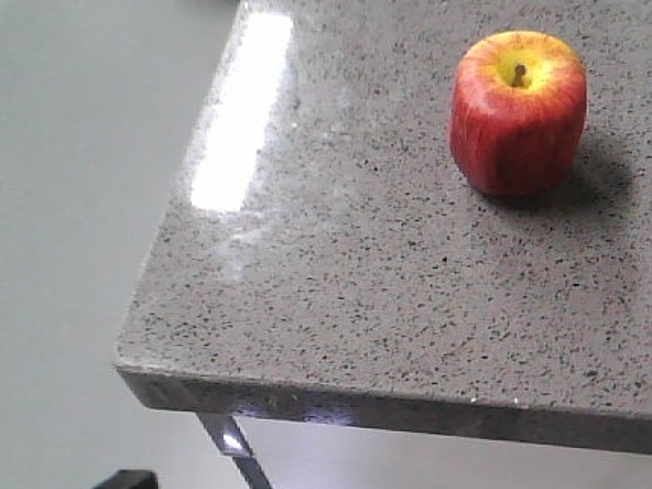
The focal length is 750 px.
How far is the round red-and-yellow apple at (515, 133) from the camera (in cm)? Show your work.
True span ≈ 7.5 cm
Edges: (508, 194), (528, 30)
Span in pixels = √((528 - 508)² + (194 - 30)²) = 165 px
Depth = focal length · true span / span in pixels = 750 · 7.5 / 165 = 34.1 cm
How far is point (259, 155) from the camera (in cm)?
40.1
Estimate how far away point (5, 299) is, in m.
1.405
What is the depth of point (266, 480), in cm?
46.9
